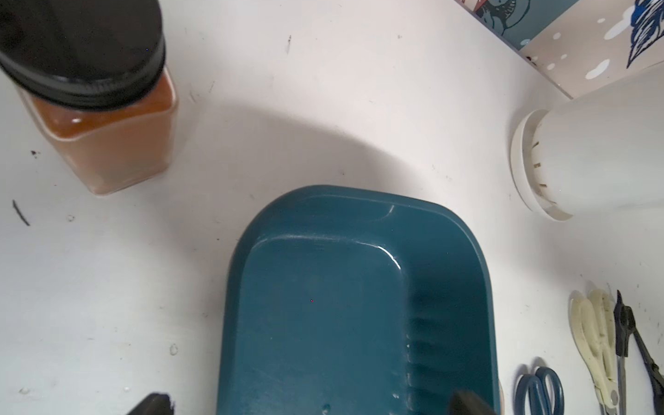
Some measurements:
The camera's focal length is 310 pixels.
As far as I can tell, the spot at (x=400, y=164) is 272 millimetres from the camera.
Relative to the camera, the spot at (x=442, y=407) sits at a depth of 209 millimetres.
Given the spot at (x=570, y=299) and the spot at (x=320, y=54), the farther one from the lens is the spot at (x=570, y=299).
